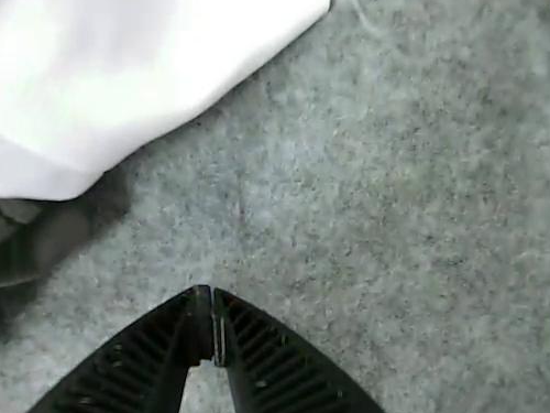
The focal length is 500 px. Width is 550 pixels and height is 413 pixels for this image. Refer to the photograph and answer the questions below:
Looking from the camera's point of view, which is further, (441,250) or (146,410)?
(441,250)

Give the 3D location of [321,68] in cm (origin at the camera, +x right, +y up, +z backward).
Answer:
(1.3, 4.0, -14.9)

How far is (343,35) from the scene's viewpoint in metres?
0.149

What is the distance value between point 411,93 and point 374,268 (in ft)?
0.169

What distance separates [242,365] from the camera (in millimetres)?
100

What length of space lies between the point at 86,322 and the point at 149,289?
23mm

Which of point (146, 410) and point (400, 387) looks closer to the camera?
point (146, 410)

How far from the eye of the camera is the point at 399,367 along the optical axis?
14.9 cm

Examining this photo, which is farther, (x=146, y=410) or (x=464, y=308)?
(x=464, y=308)

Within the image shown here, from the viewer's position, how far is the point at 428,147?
0.488 ft

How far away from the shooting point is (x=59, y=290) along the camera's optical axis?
153mm

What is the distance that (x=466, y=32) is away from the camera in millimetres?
148

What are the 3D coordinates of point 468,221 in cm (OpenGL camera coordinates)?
(5.5, -0.4, -14.9)

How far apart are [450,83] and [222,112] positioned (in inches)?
2.58

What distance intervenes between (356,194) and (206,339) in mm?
61

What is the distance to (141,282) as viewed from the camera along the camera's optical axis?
151mm

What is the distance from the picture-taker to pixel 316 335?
0.491 ft

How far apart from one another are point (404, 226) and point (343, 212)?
1.8cm

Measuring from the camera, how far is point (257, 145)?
0.150 m

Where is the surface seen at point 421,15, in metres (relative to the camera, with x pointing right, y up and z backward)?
(0.041, 0.054, -0.148)

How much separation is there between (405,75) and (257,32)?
44 millimetres
